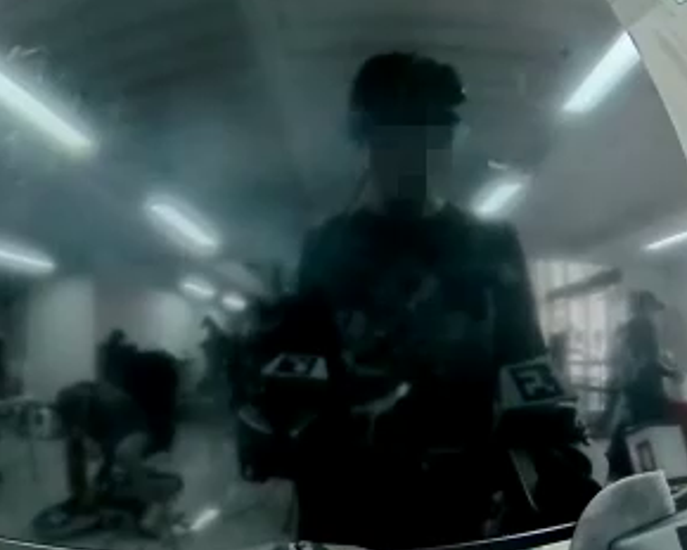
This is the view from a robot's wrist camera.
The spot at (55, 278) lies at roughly 8.8 in from the camera.
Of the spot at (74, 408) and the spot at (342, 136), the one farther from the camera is the spot at (342, 136).
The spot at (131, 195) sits 9.8 in from the camera.
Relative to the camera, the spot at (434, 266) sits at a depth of 10.6 in.
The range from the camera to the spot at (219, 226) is 10.1 in.
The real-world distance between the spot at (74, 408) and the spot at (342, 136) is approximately 11.3 in.
